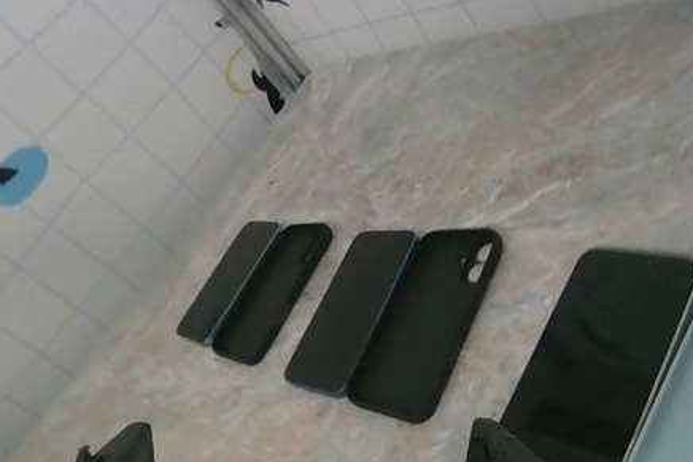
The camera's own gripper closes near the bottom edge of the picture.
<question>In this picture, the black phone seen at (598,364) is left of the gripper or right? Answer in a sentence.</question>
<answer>To center on the black phone seen at (598,364), the arm must translate right.</answer>
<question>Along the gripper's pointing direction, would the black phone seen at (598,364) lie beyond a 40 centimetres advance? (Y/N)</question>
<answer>N</answer>
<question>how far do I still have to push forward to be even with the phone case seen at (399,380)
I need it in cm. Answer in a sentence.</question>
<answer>In the pointing direction, the distance still to close between the jaws and the phone case seen at (399,380) is 26.2 centimetres.</answer>
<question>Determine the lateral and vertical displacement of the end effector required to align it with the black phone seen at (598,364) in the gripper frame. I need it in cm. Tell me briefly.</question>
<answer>Shift 15.6 centimetres to the right and 13.9 centimetres down.</answer>
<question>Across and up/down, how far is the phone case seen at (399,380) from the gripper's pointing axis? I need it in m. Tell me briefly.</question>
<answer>You'd move 0.063 metres to the right and 0.204 metres down.</answer>
